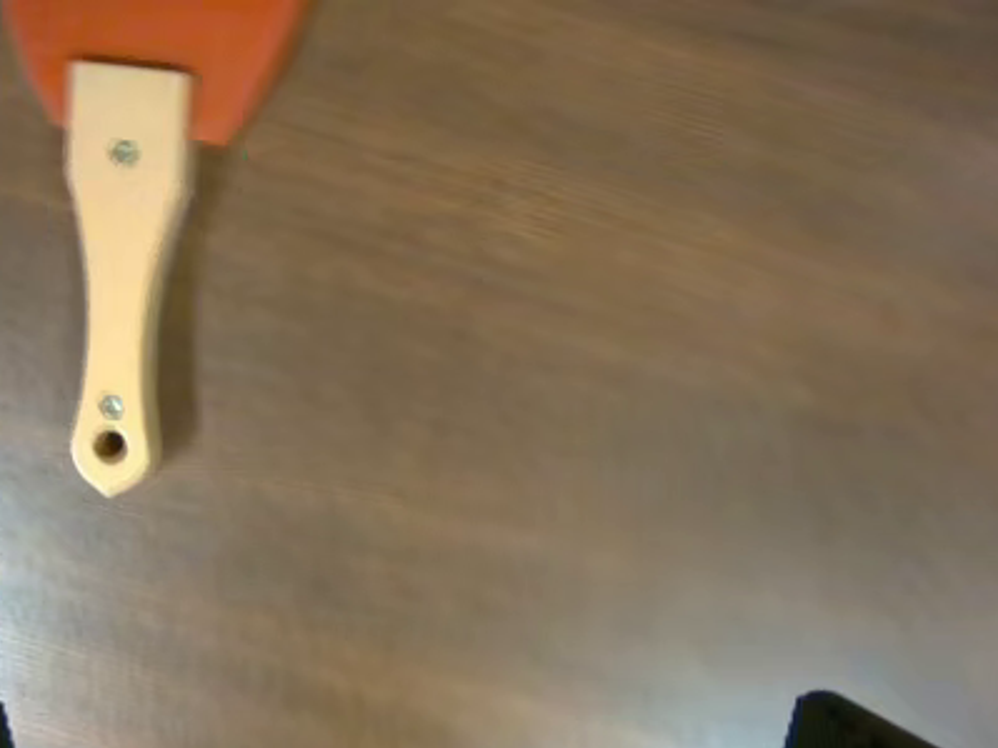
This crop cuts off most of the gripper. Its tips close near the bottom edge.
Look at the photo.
Question: how much do we shift the wrist sideways to center the fingers on the wooden handle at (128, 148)
I need it in cm. Roughly is fine. Spell it out.
Answer: left eight centimetres

Question: How far ahead of the fingertips, along the gripper's axis, is the wooden handle, in cm? Roughly is fine. Spell it out.
Answer: eighteen centimetres

